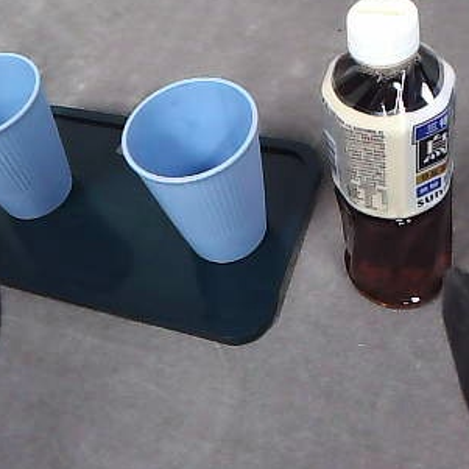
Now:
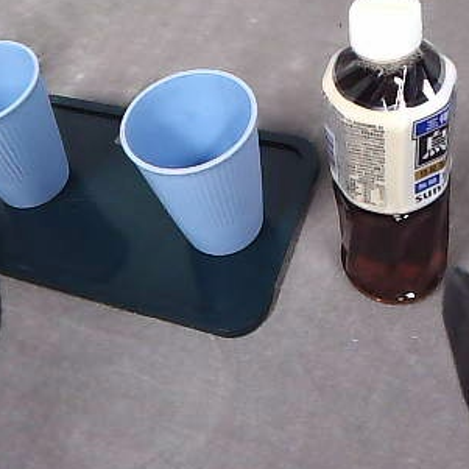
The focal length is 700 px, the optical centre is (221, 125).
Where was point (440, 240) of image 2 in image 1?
[443, 244]
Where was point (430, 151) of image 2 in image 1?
[431, 155]
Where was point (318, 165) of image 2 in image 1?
[320, 171]
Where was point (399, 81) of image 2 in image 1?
[398, 86]
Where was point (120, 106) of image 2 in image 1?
[122, 116]
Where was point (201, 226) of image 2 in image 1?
[204, 234]
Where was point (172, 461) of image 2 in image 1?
out of view
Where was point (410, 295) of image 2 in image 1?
[415, 299]
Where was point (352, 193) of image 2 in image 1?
[354, 199]
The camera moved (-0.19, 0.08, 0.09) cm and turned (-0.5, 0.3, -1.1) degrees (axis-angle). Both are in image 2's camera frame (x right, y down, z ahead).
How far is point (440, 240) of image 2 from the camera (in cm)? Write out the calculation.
Same point in image 1: (443, 244)
Lens distortion: small
Without the rotation = (443, 244) rotated by (0.5, -0.3, 1.1) degrees = (436, 242)
Parallax in x = 436 − 440 = -4 px, too small to triangulate
Depth by eye ≈ 39.6 cm
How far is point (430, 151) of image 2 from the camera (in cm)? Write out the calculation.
Same point in image 1: (431, 155)
Lens distortion: small
Without the rotation = (431, 155) rotated by (0.5, -0.3, 1.1) degrees = (426, 153)
Parallax in x = 426 − 430 = -4 px, too small to triangulate
Depth by eye ≈ 32.6 cm
